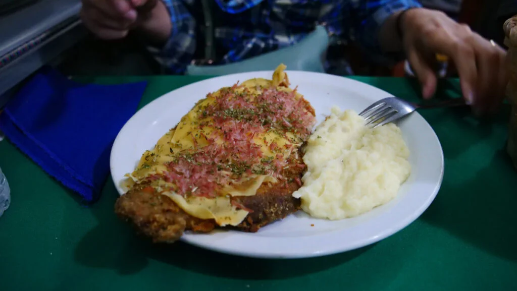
Input: What's the depth of the white ceramic plate in this frame (centimeters)? A rough figure will do. Number only.
Output: 32
Input: What's the depth of the fork in this frame (centimeters)? A rough figure will do. Number only.
Output: 42
Input: What's the depth of the mashed potato in this frame (centimeters)? A rough figure will do. Number only.
Output: 36
Input: What's the depth of the milanesa in this frame (centimeters)? A rough figure will do. Number only.
Output: 36
Input: Looking at the mashed potato, how wide is it (centimeters)? A rough figure will do. Number only.
Output: 9
Input: Give the 3D distance separating the mashed potato at x=351, y=167 and the milanesa at x=223, y=164. Report lengths in centimeters. A rough figure will do. Number only.
Output: 11
Input: To pick up the milanesa, how wide is it across (centimeters)? A rough figure will do. Number only.
Output: 12
Input: Calculate the distance from the white ceramic plate at x=299, y=223 to the fork at x=399, y=109. Report lengths in centimeters. A rough figure will do. Number only.
Output: 18
